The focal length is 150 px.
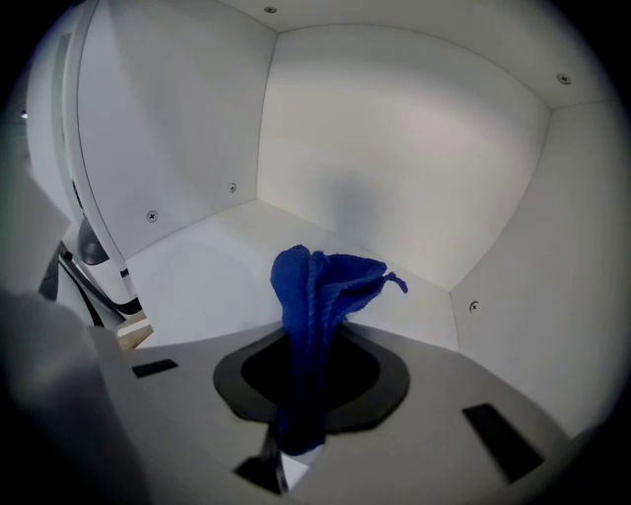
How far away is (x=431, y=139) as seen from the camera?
119 millimetres

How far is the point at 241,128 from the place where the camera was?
0.583ft

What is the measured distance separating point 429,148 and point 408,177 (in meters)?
0.042

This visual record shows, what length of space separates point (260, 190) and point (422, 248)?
11.67 inches

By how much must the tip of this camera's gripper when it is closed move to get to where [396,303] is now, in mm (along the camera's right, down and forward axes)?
(107, 15, 60)

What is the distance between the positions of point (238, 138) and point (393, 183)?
0.772 feet

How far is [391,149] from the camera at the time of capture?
14.7cm

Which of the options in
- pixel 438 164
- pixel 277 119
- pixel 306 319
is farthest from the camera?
pixel 277 119

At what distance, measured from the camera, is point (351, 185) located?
0.637 feet

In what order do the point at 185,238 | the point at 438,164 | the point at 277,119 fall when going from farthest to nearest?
the point at 277,119 → the point at 185,238 → the point at 438,164

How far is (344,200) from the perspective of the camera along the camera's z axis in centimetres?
20.9

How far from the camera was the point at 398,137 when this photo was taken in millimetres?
136

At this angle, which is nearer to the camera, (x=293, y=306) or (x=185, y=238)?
(x=293, y=306)

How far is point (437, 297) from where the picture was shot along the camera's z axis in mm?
184

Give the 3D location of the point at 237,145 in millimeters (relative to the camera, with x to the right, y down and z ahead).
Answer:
(-123, -161, 189)

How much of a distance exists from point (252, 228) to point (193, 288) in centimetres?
11.9

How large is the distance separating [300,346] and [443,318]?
0.671 feet

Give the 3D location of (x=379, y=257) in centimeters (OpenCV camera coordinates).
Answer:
(9.9, 1.4, 22.4)

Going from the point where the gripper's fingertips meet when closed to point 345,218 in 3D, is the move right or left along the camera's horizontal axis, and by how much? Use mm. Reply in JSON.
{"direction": "right", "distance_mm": 52}

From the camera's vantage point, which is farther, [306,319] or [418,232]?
[418,232]

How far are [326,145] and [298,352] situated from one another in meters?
0.227

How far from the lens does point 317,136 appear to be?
0.583 feet

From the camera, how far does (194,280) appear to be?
5.12 inches

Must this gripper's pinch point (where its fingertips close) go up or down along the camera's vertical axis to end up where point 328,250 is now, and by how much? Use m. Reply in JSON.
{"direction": "up", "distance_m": 0.051}

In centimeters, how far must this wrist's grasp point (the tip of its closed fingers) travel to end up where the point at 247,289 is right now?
7.3

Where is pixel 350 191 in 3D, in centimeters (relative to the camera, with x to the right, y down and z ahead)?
(4.8, -8.0, 19.9)

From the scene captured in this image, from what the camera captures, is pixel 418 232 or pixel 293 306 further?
pixel 418 232
